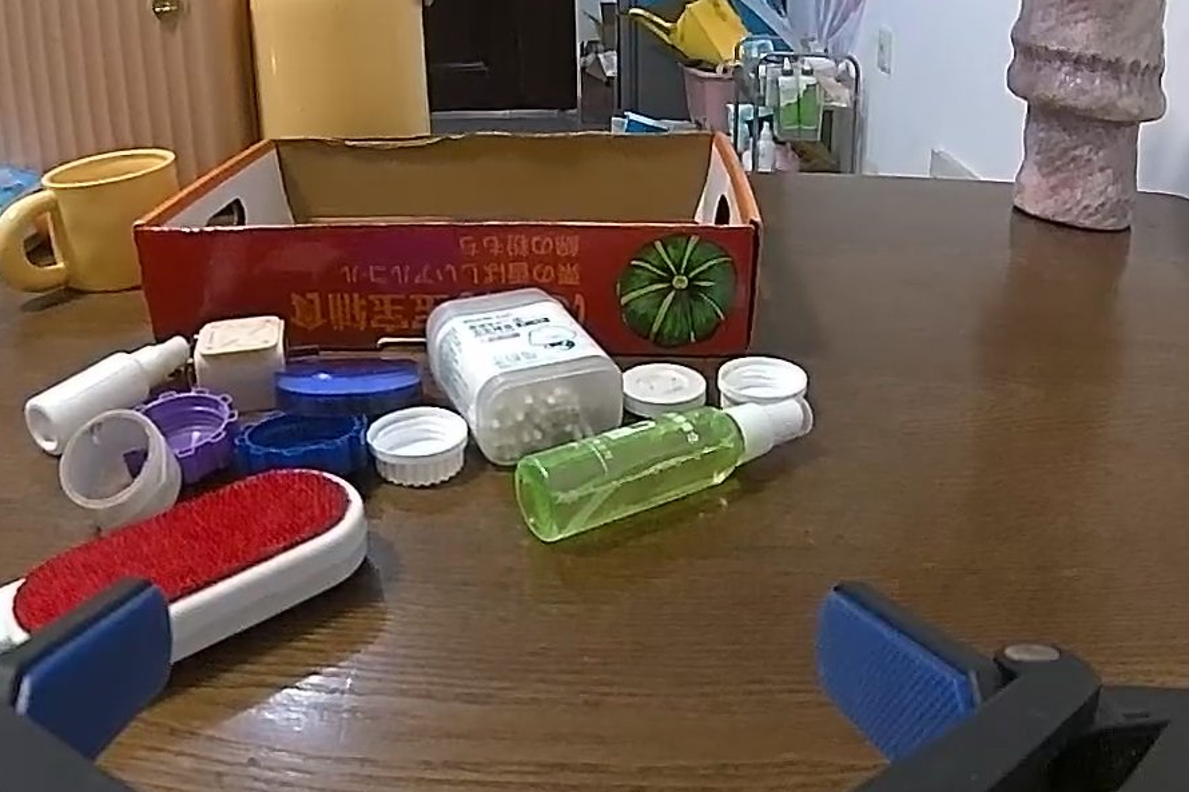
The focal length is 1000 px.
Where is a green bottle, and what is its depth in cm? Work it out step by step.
Location: (639, 466)
Endpoints: (652, 420), (677, 497)
Apparent span = sqrt((677 - 652)^2 + (497 - 420)^2) = 81 px
Actual span: about 3.1 cm
Depth = focal length * actual span / apparent span = 1000 * 3.1 / 81 = 38.3 cm
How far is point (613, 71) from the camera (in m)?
3.627
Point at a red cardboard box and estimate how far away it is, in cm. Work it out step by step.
Location: (334, 238)
Endpoints: (136, 244), (759, 244)
Apparent span = 759 - 136 = 623 px
Actual span: about 32.7 cm
Depth = focal length * actual span / apparent span = 1000 * 32.7 / 623 = 52.5 cm
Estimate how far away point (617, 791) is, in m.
0.254
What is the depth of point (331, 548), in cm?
32.5
